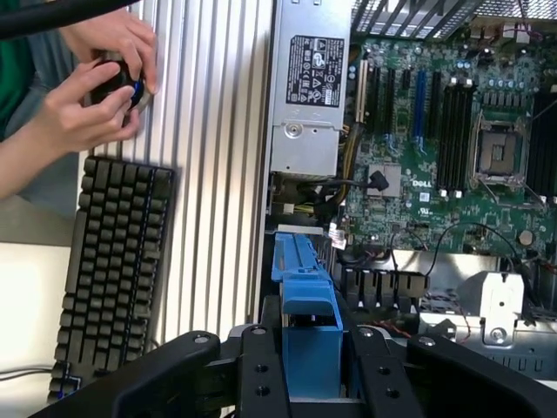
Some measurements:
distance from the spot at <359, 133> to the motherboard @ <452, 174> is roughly 6.8 in
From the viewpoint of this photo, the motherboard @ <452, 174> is 18.5 in away.
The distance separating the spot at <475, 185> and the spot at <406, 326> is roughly 8.8 in.
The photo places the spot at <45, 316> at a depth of 22.1 in.
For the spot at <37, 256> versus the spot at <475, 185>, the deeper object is the spot at <37, 256>.
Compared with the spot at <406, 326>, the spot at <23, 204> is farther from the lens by 10.2 in.
